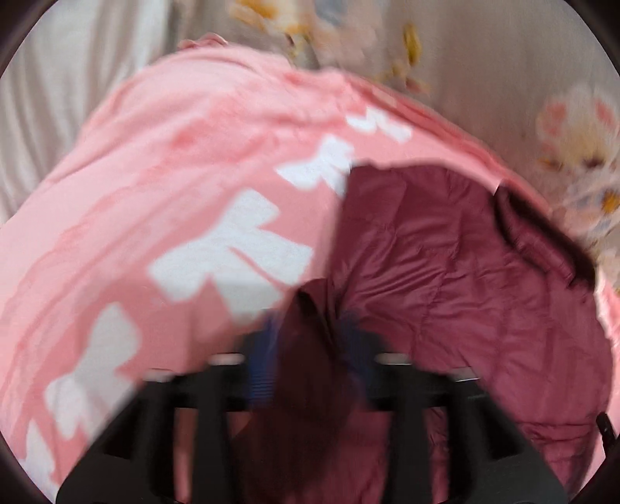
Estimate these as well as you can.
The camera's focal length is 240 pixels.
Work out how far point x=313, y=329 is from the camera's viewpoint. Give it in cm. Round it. 12 cm
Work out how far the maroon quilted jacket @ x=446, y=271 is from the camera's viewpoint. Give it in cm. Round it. 16 cm
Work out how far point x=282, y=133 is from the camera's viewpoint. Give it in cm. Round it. 26 cm
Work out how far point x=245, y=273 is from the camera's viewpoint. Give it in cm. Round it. 16 cm
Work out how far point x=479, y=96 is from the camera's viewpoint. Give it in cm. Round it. 22 cm
